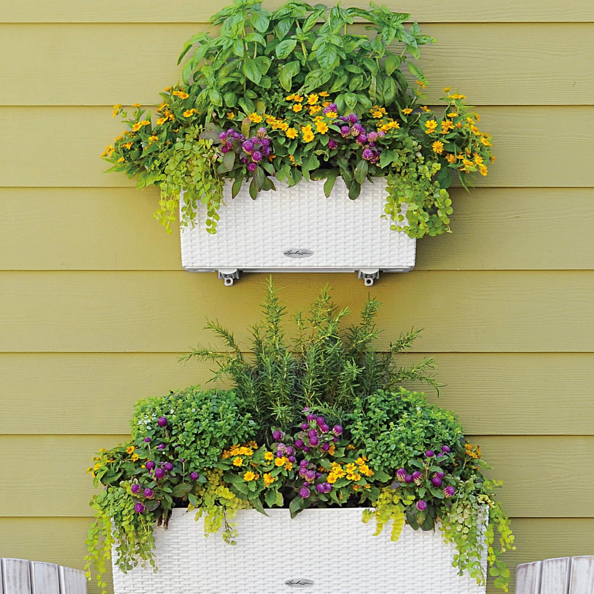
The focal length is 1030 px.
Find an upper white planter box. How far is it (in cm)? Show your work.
Pixel: (300, 233)
Edges: (181, 236), (414, 240)
Apparent size = sqrt((414 - 181)^2 + (240 - 236)^2) = 233 px
Real size: about 50.0 cm
Depth = focal length * real size / apparent size = 1030 * 50.0 / 233 = 221.0 cm
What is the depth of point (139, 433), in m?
2.178
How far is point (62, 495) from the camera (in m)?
2.416
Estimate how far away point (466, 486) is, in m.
2.112
